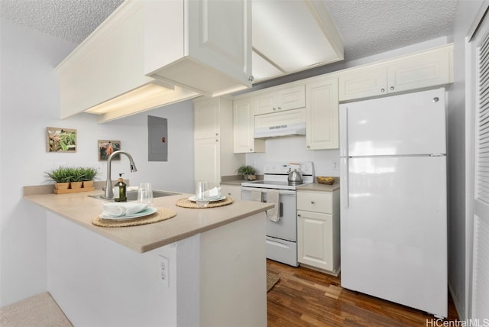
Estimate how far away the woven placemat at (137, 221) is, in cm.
102.6
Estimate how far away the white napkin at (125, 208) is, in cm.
101.5
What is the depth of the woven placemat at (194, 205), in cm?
144.6
